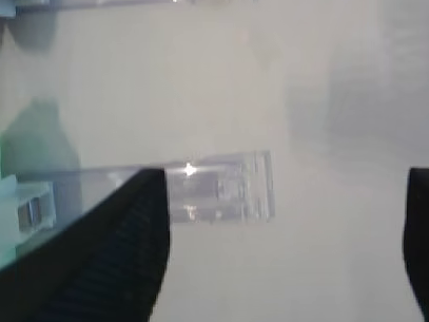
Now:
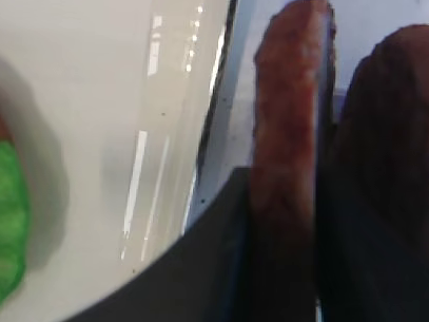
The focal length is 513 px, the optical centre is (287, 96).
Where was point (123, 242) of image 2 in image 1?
out of view
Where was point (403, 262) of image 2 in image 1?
on the gripper
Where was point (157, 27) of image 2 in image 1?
out of view
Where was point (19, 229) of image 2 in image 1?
out of view
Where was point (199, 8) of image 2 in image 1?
out of view
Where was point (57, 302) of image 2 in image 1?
out of view
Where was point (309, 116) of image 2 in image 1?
out of view
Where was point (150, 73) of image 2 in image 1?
out of view
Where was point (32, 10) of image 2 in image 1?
out of view
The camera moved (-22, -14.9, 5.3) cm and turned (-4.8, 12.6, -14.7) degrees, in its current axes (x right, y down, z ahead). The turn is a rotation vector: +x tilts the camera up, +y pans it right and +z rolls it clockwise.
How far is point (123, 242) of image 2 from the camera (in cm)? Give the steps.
Match in image 1: out of view, so can't triangulate
Depth: about 19.0 cm
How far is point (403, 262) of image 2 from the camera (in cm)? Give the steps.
Match in image 1: it moves with the camera, so can't triangulate
Depth: about 7.8 cm
